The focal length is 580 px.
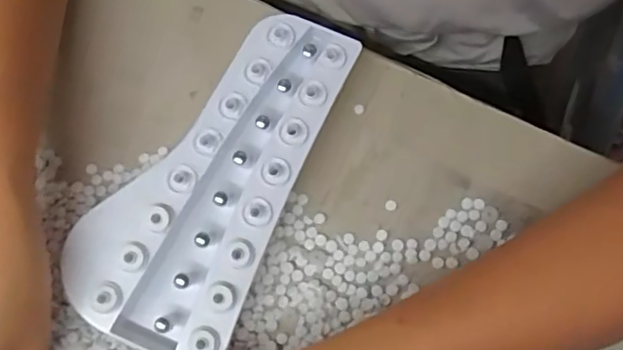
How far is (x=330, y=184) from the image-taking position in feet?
1.28

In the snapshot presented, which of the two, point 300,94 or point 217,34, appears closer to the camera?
point 300,94

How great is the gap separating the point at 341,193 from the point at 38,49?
211 mm

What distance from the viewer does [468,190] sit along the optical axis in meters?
0.39

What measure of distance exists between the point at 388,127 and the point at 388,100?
20 millimetres

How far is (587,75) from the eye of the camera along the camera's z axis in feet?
2.41

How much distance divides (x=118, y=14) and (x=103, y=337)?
22.2cm

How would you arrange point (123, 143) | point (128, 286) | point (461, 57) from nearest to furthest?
point (128, 286), point (123, 143), point (461, 57)

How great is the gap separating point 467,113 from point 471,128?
0.01 m

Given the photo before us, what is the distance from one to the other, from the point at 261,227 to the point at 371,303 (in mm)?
88

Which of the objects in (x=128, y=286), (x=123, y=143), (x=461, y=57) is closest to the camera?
(x=128, y=286)

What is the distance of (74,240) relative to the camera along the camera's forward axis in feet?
1.18

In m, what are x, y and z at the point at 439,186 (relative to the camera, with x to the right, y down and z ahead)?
(0.085, 0.007, 0.390)

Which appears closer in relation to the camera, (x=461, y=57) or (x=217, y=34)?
(x=217, y=34)

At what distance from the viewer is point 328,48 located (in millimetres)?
372

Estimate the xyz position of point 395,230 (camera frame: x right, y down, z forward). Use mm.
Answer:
(55, 36, 384)

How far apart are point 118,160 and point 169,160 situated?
0.06 m

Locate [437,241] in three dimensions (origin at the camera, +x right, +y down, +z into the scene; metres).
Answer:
(0.082, 0.043, 0.382)

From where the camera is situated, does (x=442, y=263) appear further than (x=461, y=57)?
No

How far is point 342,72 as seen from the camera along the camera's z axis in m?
0.37

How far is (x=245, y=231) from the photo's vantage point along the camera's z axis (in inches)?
14.05

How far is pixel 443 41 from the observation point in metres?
0.46

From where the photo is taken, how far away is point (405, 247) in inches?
15.05
